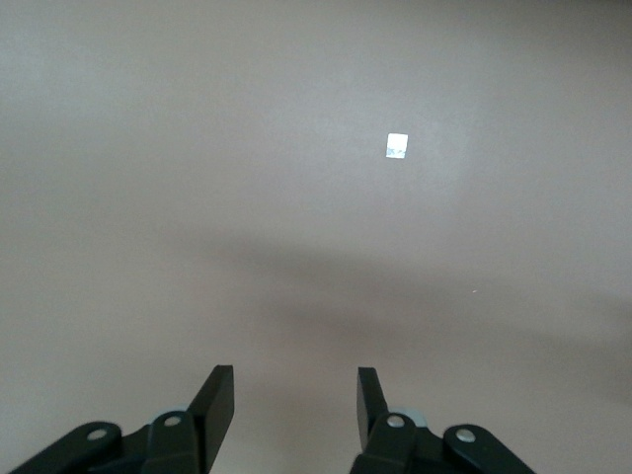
The range from the camera to the small white tag at (396, 147) is 50.1 centimeters.
The photo places pixel (342, 28) at a depth of 48.4 centimeters.
Seen from the camera, of pixel (5, 316) and pixel (193, 98) the further one is pixel (5, 316).
The photo places pixel (78, 288) at a depth of 58.9 centimeters.
Pixel (58, 430) has a depth from the camera of 63.9 centimeters.
Comparing pixel (505, 272) with pixel (55, 428), the nearer to the camera is pixel (505, 272).
In the real scene, pixel (5, 316) and the small white tag at (396, 147) are separated by 66.2 centimeters, point to point.
